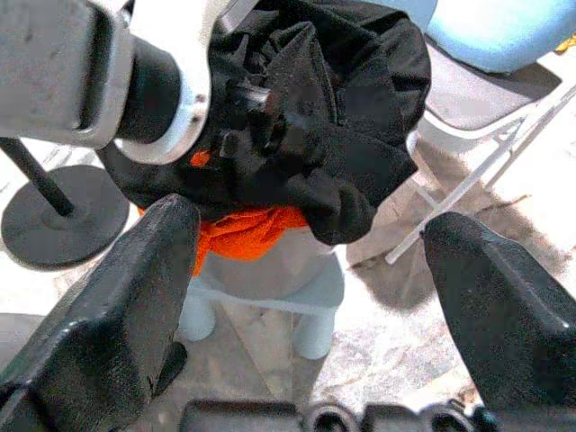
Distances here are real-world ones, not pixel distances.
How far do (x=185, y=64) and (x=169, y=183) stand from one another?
0.280ft

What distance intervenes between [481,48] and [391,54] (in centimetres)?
43.5

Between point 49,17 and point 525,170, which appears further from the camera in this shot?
point 525,170

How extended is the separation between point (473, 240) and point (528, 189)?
3.970ft

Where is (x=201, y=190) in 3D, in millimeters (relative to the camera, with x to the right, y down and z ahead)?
(-55, -15, 238)

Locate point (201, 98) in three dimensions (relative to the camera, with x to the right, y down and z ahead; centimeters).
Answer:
(-4.2, -5.6, 17.9)

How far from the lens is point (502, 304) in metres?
0.070

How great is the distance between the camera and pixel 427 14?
1.539ft

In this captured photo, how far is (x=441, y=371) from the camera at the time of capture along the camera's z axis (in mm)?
800

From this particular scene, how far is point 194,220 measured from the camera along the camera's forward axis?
3.83 inches

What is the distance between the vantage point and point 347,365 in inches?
31.16

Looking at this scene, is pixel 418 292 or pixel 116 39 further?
pixel 418 292

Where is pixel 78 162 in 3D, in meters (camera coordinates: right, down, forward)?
(-0.576, -0.142, 1.016)

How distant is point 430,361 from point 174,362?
21.84 inches

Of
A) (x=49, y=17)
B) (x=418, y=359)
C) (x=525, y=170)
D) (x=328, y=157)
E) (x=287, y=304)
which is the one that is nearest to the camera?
(x=49, y=17)

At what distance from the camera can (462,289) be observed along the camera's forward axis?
8.5 cm

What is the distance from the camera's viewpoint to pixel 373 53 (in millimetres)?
333

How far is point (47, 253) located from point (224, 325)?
1.482 feet

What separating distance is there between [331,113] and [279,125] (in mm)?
121

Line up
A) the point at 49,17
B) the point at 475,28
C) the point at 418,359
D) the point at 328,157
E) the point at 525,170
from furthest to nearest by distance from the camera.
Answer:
1. the point at 525,170
2. the point at 418,359
3. the point at 475,28
4. the point at 328,157
5. the point at 49,17

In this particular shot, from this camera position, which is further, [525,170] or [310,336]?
[525,170]

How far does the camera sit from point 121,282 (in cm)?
6.3

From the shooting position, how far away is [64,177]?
3.153ft
